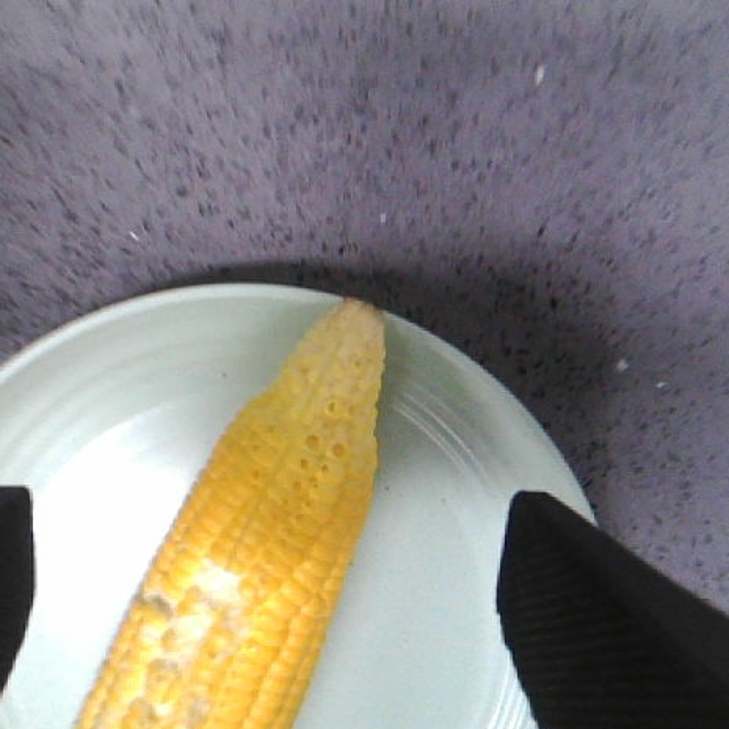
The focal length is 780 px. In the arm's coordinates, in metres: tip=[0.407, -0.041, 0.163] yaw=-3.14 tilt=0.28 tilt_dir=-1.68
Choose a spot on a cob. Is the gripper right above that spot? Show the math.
Cob: pixel (262, 566)
Spot straight below the gripper: (258, 482)
Offset right in the picture ≈ 0.001 m
Offset up in the picture ≈ -0.017 m
Picture right, in the arm's axes = (cos(yaw), sin(yaw)) = (cos(-3.14), sin(-3.14)) = (-1.000, -0.002)
Picture up, in the arm's axes = (-sin(yaw), cos(yaw)) = (0.002, -1.000)
Move = offset right · picture right + offset up · picture up = 0.001 · (-1.000, -0.002) + (-0.017) · (0.002, -1.000) = (-0.001, 0.017) m
Goal = tip + move = (0.407, -0.041) + (-0.001, 0.017) = (0.406, -0.024) m
Length of the move = √((-0.001)² + 0.017²) = 0.017 m
Lined up (within 0.02 m)? 0.017 < 0.02, so yes
